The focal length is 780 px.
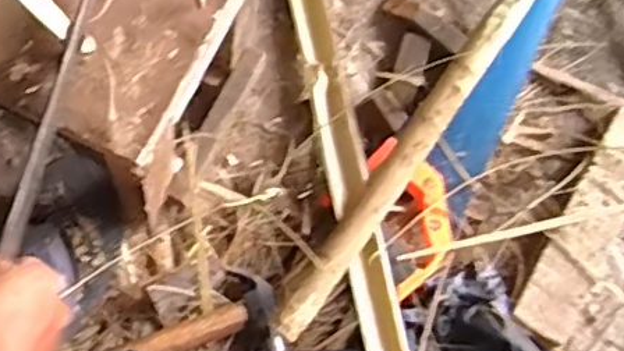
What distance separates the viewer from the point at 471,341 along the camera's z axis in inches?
29.92

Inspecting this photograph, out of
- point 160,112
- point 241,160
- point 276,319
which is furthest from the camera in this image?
point 241,160

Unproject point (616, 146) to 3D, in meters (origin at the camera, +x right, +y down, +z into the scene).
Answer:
(0.308, -0.030, 0.835)

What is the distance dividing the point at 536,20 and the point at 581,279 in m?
0.270

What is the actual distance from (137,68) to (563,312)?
47.0cm

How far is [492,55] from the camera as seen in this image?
800 millimetres

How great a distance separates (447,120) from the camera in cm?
77.0

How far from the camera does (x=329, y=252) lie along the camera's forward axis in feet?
2.370

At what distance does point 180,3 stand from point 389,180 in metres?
0.271

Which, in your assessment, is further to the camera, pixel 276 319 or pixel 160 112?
pixel 276 319

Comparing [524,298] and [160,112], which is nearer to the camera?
[160,112]

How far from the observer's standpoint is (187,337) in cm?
71.1

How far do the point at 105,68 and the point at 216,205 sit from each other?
245 mm

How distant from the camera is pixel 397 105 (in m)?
0.820

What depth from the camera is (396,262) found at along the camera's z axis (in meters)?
0.756

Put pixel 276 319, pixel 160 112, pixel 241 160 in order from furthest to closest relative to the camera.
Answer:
pixel 241 160 > pixel 276 319 > pixel 160 112

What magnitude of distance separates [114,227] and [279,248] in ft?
0.523

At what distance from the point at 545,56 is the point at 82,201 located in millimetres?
529

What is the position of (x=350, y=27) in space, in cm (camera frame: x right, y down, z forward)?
(4.1, -16.1, 85.0)

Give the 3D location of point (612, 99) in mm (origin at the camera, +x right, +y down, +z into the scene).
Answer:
(322, -83, 881)

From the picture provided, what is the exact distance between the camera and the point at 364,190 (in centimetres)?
74.4

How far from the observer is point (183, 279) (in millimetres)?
723
